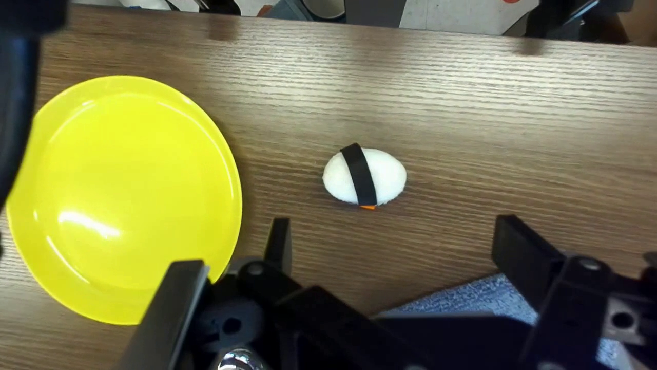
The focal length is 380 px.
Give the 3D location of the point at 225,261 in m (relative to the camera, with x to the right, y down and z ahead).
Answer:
(-0.081, 0.058, 0.294)

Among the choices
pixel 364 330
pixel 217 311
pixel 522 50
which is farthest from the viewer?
pixel 522 50

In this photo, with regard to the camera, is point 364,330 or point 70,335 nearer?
point 364,330

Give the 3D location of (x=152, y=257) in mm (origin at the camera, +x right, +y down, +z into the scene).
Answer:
(-144, 58, 307)

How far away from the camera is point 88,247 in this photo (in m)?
0.311

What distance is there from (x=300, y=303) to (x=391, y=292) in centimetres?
22.0

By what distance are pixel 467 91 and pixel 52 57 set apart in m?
0.336

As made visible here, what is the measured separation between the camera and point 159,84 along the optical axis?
290mm

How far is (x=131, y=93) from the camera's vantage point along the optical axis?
0.300m

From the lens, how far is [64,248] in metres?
0.310

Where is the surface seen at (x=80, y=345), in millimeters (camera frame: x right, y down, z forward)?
(-215, 137, 327)

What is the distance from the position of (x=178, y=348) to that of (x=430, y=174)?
238 millimetres

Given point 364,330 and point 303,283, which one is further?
point 303,283

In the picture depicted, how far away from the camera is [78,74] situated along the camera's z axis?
0.311 metres

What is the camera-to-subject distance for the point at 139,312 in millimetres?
295

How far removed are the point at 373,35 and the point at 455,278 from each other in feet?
0.647

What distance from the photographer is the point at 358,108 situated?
292 mm

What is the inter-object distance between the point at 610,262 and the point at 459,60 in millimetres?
188

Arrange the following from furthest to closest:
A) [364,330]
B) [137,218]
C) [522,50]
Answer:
1. [137,218]
2. [522,50]
3. [364,330]

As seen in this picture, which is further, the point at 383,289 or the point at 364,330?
the point at 383,289

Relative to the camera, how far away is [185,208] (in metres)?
0.303

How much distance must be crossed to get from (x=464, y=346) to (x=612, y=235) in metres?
0.263

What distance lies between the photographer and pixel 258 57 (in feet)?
0.976
